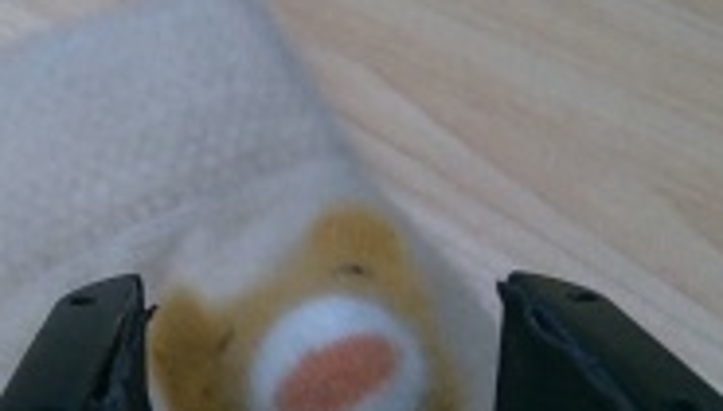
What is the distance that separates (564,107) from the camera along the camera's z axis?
0.578 ft

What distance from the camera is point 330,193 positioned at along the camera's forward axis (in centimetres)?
14.7

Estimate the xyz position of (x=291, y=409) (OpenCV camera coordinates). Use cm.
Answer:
(-1.0, 2.7, 11.2)

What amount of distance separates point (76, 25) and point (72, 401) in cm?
11.2

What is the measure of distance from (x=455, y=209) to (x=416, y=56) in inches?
1.44

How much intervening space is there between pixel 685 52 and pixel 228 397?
0.124 metres

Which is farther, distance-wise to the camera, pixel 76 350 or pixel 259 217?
pixel 259 217

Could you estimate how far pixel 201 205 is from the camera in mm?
143

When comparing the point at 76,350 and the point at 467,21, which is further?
the point at 467,21

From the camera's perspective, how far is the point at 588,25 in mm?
188

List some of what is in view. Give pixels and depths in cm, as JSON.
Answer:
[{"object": "glove", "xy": [111, 142], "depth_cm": 14.7}]

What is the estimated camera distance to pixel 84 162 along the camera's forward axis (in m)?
0.144

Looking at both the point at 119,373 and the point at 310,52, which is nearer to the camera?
the point at 119,373

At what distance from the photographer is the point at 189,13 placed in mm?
163

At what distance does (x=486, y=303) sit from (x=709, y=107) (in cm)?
6.5

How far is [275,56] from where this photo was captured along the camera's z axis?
163mm

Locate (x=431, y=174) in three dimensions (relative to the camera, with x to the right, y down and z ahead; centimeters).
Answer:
(1.3, -0.6, 16.5)

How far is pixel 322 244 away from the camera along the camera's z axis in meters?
0.123
